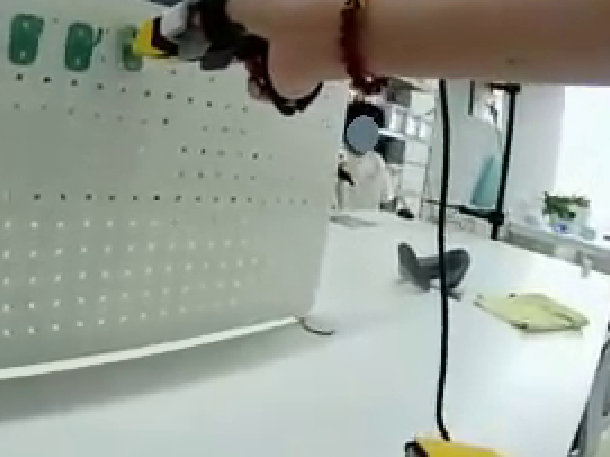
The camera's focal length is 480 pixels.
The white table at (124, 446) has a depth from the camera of 0.33 m.
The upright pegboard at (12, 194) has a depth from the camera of 0.34 m.
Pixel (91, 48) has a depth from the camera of 0.37 m.
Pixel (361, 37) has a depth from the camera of 0.24 m.
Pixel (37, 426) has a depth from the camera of 0.32 m.
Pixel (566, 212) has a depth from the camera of 3.57 m.
